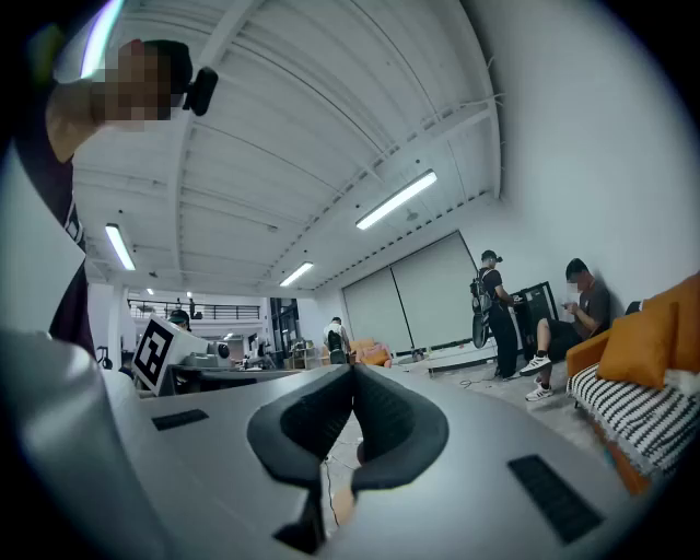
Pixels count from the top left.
1. I want to know how far the surface at 415,315 is from the surface at 466,343.
roughly 1.28m
2. Can you measure the surface at 377,289 to the surface at 461,291?
~2.09m
3. Measure how far the surface at 396,276 and the surface at 389,144 are from each other.
The distance is about 3.00m.
4. Find the depth of the surface at 219,191.
Roughly 1.58m.
